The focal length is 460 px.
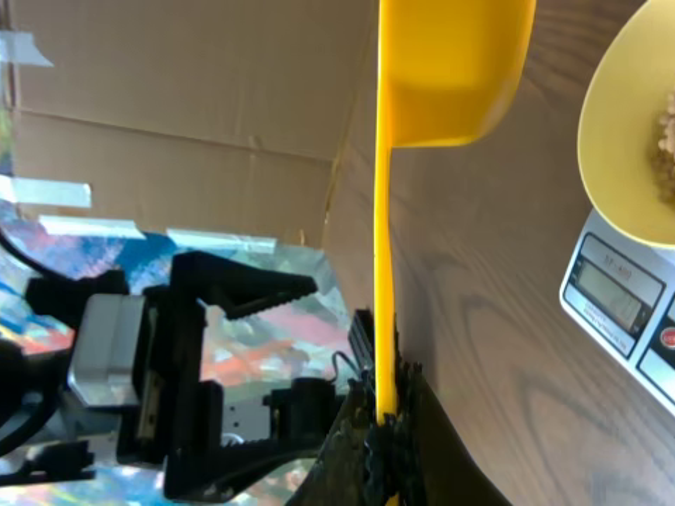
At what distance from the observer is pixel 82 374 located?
200 millimetres

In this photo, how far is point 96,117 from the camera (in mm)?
878

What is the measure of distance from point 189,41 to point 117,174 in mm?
298

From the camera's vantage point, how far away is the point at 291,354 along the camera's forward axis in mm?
1253

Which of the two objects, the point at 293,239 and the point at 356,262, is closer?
the point at 356,262

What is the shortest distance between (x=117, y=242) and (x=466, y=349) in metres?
0.82

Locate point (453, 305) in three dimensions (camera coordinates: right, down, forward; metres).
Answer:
(0.128, 0.058, 0.492)

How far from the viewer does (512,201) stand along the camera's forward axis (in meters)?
0.41

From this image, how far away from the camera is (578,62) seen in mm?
343

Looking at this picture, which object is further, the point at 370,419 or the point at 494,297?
the point at 494,297

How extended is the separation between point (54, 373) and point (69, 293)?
8.1cm

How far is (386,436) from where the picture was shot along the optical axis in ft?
0.25

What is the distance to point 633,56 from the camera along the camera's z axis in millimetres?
210

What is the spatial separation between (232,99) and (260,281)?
69.6 centimetres

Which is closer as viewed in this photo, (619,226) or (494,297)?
(619,226)

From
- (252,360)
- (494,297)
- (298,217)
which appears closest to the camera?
(494,297)

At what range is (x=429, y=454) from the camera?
63 millimetres

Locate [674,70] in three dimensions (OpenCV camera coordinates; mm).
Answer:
(168, -91, 211)

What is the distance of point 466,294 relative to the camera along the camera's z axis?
46.9cm

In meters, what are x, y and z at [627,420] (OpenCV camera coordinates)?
(0.185, 0.108, 0.275)

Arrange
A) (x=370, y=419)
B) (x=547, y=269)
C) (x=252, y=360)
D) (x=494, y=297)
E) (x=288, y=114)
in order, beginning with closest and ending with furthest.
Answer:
(x=370, y=419), (x=547, y=269), (x=494, y=297), (x=288, y=114), (x=252, y=360)

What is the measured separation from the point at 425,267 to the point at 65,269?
0.82m

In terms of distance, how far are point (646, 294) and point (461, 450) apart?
24.6cm
